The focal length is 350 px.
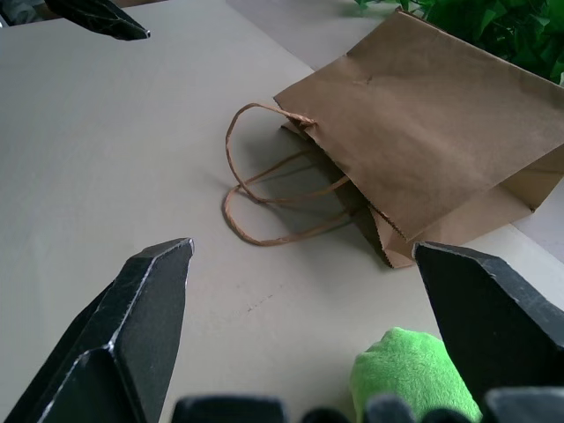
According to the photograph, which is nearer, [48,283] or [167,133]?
[48,283]

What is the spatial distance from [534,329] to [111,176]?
12.42 inches

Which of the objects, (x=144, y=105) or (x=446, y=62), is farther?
(x=144, y=105)

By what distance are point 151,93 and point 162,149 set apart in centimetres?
10.1

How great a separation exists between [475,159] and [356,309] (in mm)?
123

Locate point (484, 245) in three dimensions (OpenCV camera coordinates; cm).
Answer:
(14.7, 2.4, 24.3)

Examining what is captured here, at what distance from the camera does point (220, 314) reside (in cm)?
22.1

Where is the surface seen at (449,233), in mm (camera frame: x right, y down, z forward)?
(123, 15, 244)

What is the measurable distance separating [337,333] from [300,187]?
0.125 m

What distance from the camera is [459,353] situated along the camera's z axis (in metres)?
0.081

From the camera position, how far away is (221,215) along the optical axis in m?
0.275

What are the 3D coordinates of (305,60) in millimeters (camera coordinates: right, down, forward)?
(35, -186, 424)

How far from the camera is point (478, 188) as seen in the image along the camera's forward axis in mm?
205

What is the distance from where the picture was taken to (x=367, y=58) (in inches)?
12.18

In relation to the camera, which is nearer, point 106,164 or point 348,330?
point 348,330

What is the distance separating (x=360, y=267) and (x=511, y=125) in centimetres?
13.7

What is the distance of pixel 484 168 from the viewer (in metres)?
0.213

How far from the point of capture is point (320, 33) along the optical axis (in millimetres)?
468

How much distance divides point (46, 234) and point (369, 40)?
1.054ft

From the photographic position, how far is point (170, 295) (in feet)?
0.267

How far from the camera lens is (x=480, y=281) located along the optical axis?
74mm
